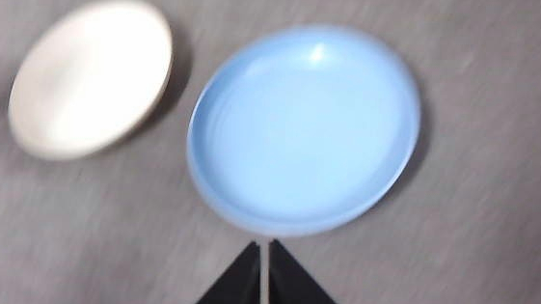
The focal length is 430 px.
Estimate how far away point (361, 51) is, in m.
0.392
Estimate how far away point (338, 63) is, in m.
0.406
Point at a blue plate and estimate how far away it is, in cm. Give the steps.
Position in the image: (305, 127)
Opposite edges: (188, 131), (418, 131)
Size in pixels = 418 - 188 = 230 px
Actual size ≈ 19.9 cm
Depth = focal length × actual size / size in pixels = 430 × 19.9 / 230 = 37.2 cm
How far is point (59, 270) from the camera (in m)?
0.408
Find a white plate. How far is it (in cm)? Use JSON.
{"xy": [93, 77], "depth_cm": 49.5}
